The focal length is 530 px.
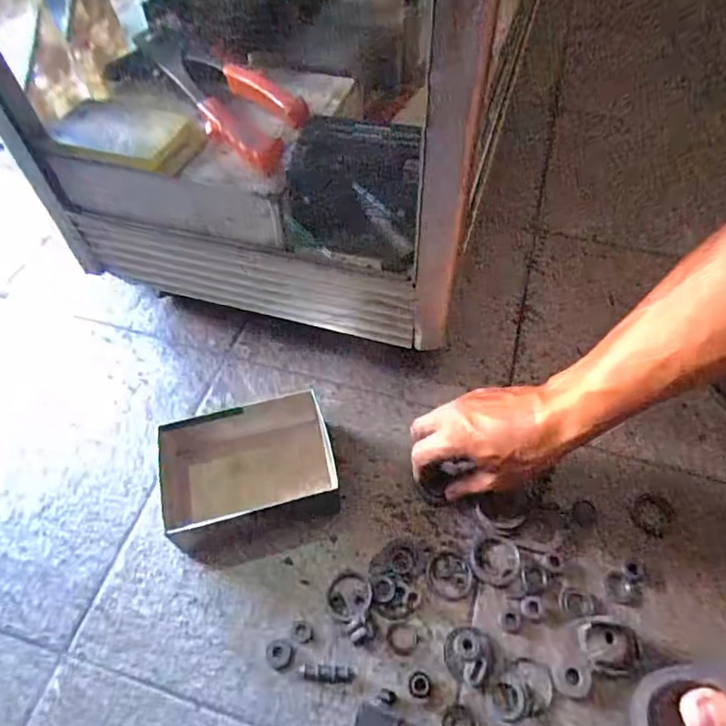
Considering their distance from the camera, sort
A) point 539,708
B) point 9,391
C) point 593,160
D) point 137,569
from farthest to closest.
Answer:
point 593,160, point 9,391, point 137,569, point 539,708

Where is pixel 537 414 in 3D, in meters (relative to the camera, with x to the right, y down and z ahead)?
(0.130, 0.039, 0.394)

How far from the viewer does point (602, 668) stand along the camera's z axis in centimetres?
39.2

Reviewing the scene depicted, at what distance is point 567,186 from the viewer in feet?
2.288

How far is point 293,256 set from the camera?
0.449 m

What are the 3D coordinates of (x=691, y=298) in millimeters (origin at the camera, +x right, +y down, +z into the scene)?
(201, -39, 322)

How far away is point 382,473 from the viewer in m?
0.490

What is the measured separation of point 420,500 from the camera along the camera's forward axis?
474 mm

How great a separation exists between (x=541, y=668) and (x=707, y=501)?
0.723ft

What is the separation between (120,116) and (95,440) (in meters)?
0.303

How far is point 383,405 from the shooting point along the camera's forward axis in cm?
53.2

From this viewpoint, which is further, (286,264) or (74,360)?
(74,360)

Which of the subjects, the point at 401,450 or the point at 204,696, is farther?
the point at 401,450

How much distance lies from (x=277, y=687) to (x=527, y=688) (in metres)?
0.186

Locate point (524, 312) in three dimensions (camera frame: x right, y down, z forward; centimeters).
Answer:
(18.2, -5.7, 59.6)

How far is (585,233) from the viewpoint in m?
0.654

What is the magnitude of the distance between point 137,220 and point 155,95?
0.119m

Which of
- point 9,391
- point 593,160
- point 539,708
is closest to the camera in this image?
point 539,708

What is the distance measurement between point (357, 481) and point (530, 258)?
0.346 metres

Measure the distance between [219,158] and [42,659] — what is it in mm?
418

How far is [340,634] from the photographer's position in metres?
0.413

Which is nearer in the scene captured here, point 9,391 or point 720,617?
point 720,617

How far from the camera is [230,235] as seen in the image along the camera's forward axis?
44.8 centimetres
